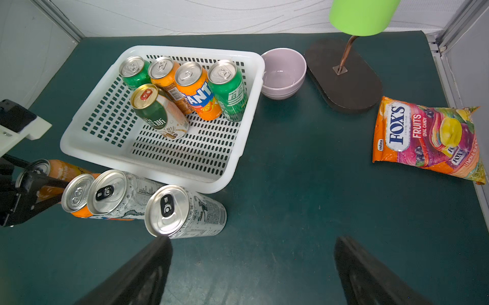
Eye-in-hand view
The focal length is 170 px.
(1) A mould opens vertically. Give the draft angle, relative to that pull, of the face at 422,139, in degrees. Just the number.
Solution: 81
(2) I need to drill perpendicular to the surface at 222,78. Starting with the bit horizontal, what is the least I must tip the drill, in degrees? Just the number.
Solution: 87
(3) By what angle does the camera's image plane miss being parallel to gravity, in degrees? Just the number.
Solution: 63
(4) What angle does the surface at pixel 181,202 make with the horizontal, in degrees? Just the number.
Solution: 3
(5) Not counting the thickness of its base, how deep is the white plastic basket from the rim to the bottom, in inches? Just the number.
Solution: 4.3
